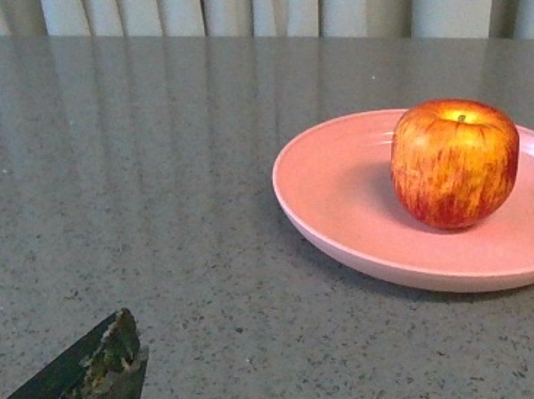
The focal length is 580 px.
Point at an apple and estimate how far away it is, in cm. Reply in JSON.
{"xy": [454, 162], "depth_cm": 29.2}
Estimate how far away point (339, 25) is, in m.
0.70
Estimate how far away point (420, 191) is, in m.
0.31
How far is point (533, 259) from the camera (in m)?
0.31
